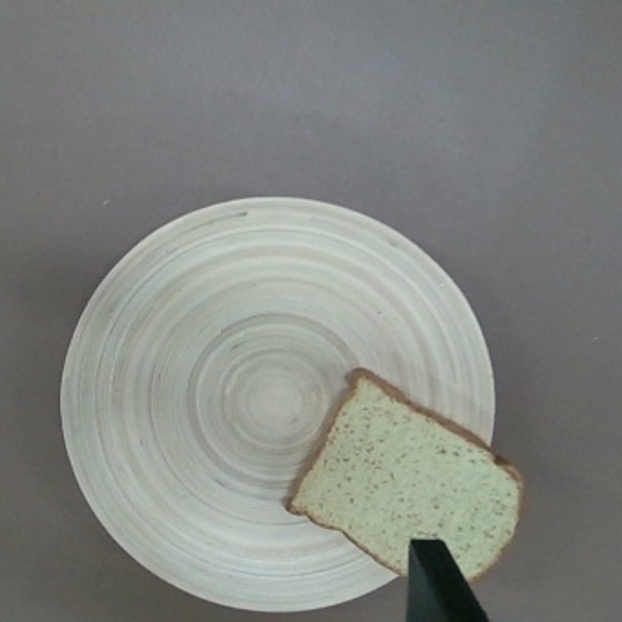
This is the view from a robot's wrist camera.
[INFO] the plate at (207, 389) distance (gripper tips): 35.2 cm
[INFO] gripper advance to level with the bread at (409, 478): 31.2 cm
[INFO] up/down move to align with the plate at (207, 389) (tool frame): Down: 4.4 cm
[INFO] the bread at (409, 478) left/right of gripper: Right
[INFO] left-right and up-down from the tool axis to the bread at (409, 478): Right: 12.1 cm; down: 9.8 cm
